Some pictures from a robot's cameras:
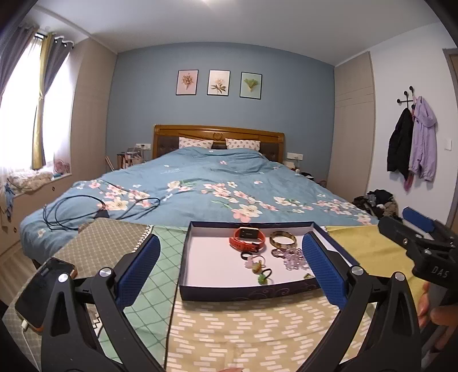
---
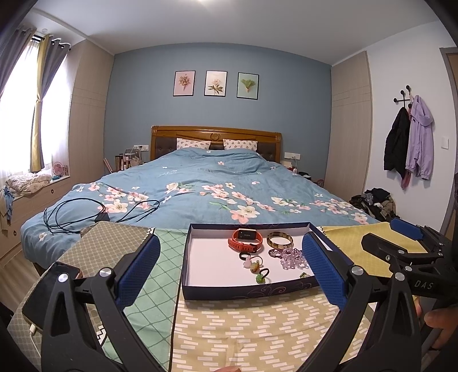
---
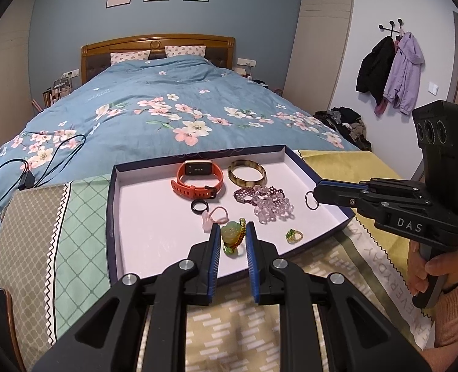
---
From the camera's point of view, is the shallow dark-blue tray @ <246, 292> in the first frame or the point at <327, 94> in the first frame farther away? point at <327, 94> in the first frame
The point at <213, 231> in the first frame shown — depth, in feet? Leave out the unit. 1.2
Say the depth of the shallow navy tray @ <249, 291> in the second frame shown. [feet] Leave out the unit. 0.7
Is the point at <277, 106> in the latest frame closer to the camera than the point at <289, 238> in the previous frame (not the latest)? No
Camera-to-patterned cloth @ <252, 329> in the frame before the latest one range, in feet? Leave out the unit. 0.5
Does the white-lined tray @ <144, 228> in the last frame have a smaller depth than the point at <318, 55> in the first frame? Yes
